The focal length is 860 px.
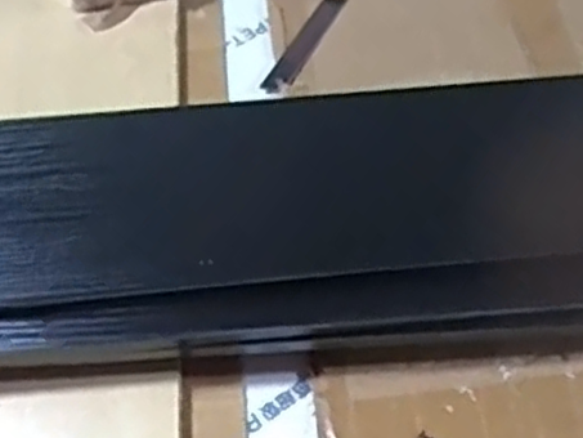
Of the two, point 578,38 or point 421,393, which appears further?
point 578,38

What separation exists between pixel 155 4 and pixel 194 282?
264 mm

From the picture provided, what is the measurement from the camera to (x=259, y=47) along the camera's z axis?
63.6 centimetres

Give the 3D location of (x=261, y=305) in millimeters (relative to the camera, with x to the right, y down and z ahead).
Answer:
(-16, 47, 465)

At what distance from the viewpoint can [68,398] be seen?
0.486 metres

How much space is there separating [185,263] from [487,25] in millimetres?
310

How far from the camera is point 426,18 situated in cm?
62.9

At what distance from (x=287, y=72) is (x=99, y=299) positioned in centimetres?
23.9

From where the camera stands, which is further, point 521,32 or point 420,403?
point 521,32

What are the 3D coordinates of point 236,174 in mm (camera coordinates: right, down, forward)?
(-30, -24, 473)

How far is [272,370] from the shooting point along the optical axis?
505mm

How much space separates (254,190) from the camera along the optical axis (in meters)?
0.468

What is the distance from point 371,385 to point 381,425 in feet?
0.079

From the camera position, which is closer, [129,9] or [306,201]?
[306,201]

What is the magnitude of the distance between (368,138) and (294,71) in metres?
0.162

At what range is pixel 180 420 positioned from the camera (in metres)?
0.484

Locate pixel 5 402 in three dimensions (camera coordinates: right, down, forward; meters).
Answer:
(-0.160, 0.103, 0.487)

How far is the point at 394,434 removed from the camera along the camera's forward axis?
48.2 cm

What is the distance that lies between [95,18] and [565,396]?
0.408m

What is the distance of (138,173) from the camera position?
0.485 meters

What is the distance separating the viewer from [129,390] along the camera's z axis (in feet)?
1.588
